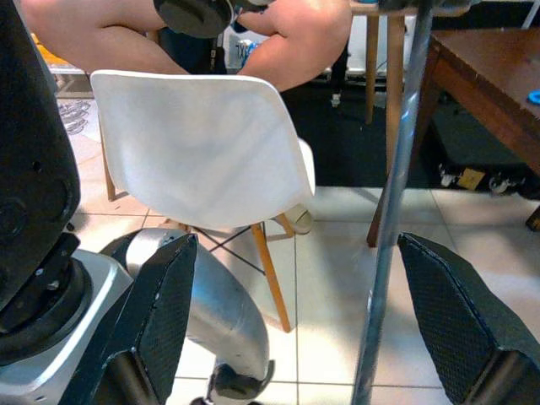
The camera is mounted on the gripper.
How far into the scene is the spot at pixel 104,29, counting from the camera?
About 69.9 centimetres.
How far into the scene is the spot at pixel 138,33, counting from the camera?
About 74.5 centimetres.
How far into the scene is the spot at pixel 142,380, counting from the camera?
About 6.8 centimetres.
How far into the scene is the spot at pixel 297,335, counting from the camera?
About 90.3 centimetres.
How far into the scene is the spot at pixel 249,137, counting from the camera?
About 52.7 centimetres.
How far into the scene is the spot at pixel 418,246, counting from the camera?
About 10.1 centimetres.
